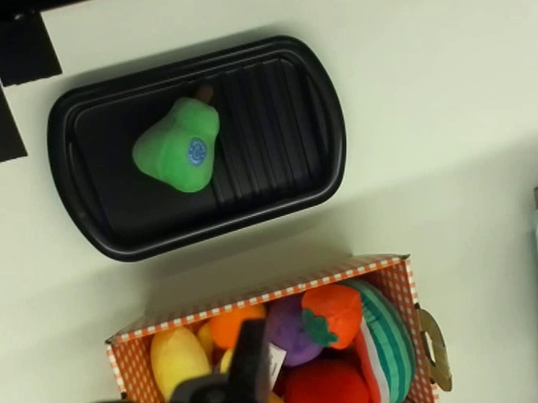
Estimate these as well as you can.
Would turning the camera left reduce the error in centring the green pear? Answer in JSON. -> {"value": "yes"}
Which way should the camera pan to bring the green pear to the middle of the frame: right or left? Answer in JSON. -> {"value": "left"}
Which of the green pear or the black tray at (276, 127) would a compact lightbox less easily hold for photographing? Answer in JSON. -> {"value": "the black tray"}
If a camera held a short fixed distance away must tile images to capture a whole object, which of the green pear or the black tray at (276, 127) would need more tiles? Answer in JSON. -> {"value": "the black tray"}
